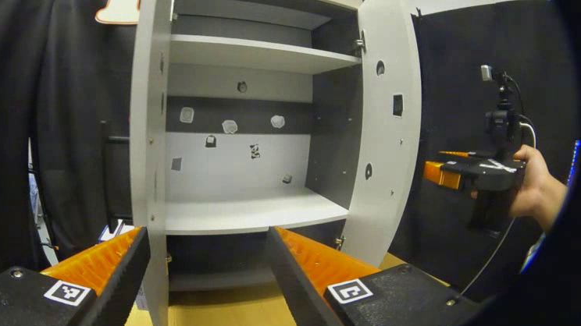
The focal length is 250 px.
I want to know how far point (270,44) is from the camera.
48.7 cm.

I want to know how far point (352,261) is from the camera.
11.7 cm.

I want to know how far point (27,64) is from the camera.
33.6 cm.

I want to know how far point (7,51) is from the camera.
23.8 cm.

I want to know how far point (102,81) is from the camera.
56.2 cm.

